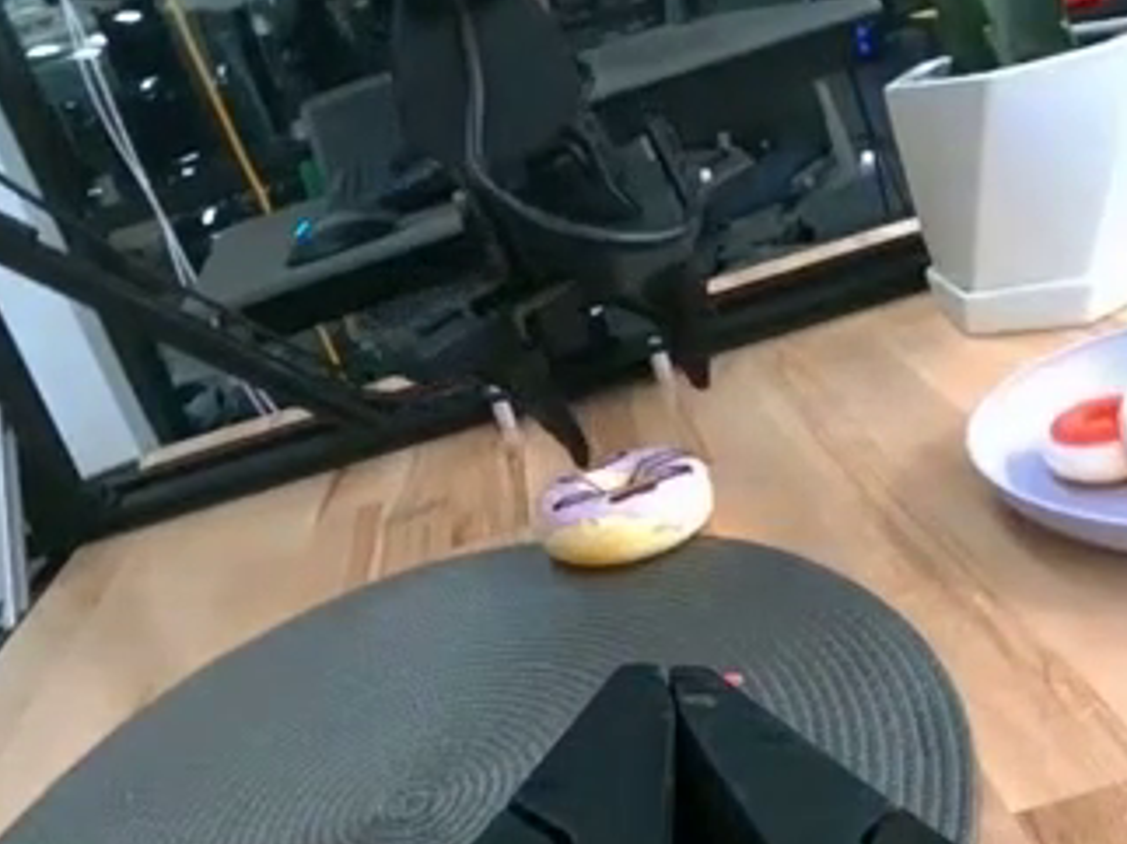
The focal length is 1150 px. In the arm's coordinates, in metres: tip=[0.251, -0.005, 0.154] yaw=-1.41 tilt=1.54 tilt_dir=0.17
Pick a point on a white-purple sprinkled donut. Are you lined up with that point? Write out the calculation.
White-purple sprinkled donut: pixel (624, 509)
Going straight down, the gripper lands: below the image
Offset right in the image ≈ -0.026 m
Offset up in the image ≈ 0.362 m
Image right, in the arm's axes = (cos(yaw), sin(yaw)) = (cos(-1.41), sin(-1.41)) = (0.160, -0.987)
Image up, in the arm's axes = (-sin(yaw), cos(yaw)) = (0.987, 0.160)
Move = offset right · image right + offset up · image up = -0.026 · (0.160, -0.987) + 0.362 · (0.987, 0.160) = (0.353, 0.084) m
New position = tip + move = (0.251, -0.005) + (0.353, 0.084) = (0.604, 0.079) m
Distance to move = √(0.353² + 0.084²) = 0.363 m
Lined up (within 0.02 m)? 0.363 ≥ 0.02, so no
